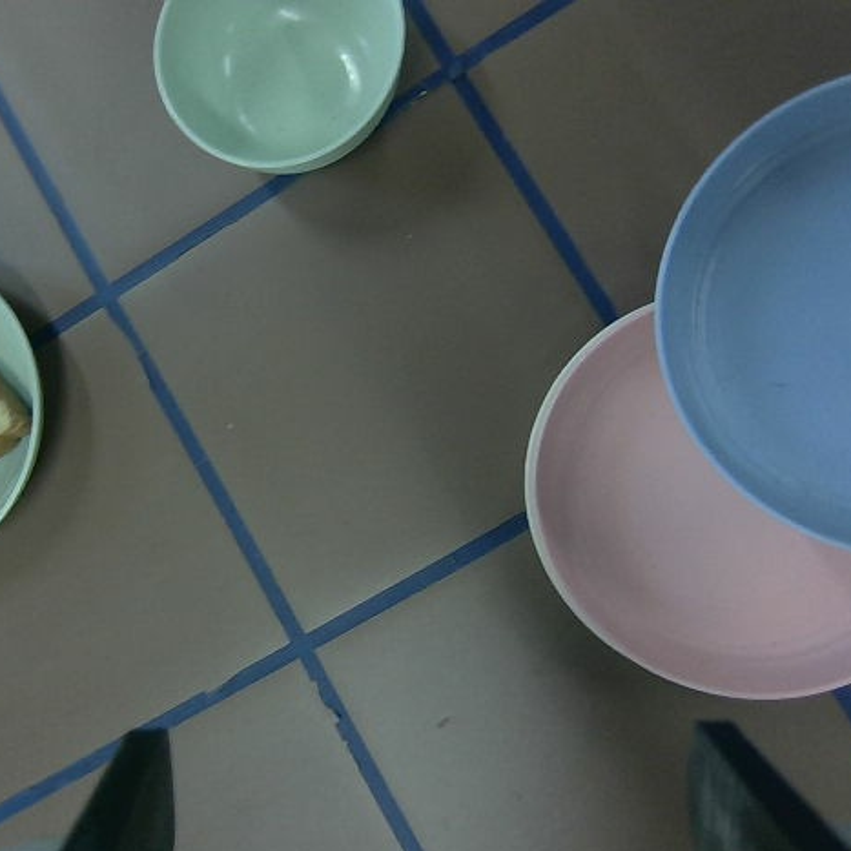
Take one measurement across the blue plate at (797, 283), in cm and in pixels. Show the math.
Real size: about 16.8 cm
Edge pixels: (796, 99), (796, 523)
Size in the image = 523 - 99 = 424 px
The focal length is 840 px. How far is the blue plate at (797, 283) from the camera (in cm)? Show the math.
Depth = focal length * real size / size in the image = 840 * 16.8 / 424 = 33.3 cm
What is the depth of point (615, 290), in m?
0.459
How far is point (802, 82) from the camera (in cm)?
44.5
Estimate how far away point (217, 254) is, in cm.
50.2
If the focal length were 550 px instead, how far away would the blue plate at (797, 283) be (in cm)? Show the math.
Depth = focal length * real size / size in the image = 550 * 16.8 / 424 = 21.8 cm
